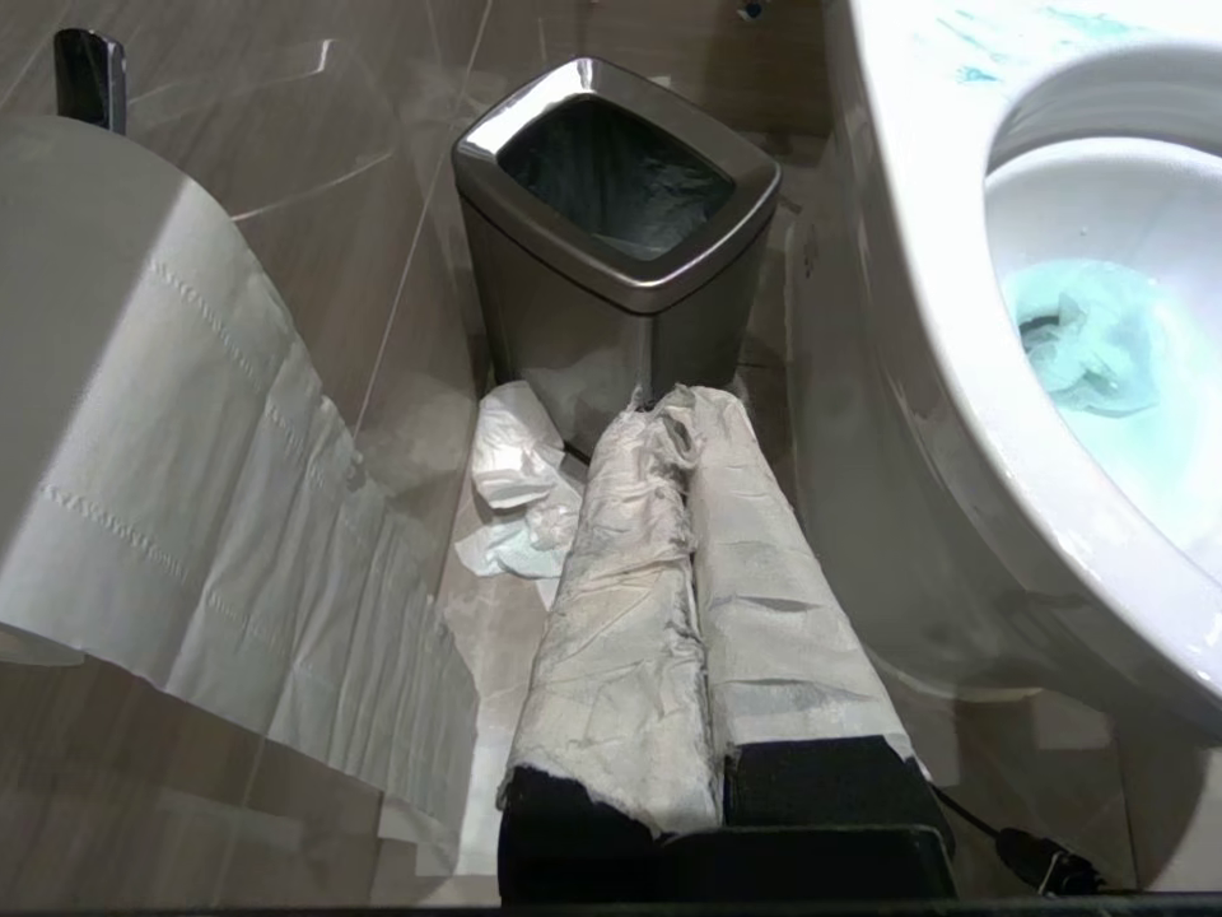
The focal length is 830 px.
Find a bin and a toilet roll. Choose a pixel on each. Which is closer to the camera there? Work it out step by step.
Bin: pixel (619, 192), depth ≈ 72.5 cm
Toilet roll: pixel (75, 475), depth ≈ 15.6 cm
Compare the depths: 15.6 < 72.5
Closer to the camera: toilet roll
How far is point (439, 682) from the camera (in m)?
0.465
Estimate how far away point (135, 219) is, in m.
0.174
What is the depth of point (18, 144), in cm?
16.8
